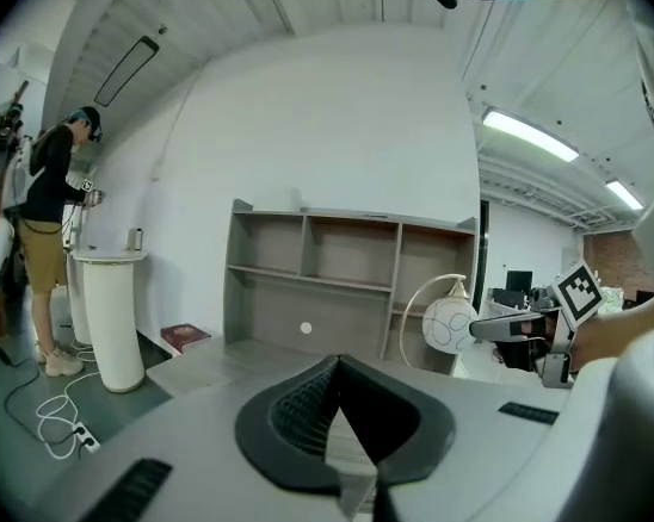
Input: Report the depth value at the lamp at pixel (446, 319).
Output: 13.0 inches.
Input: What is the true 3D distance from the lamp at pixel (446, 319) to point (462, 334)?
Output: 1.8 inches.
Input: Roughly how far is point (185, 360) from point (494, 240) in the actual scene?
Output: 175.8 inches.
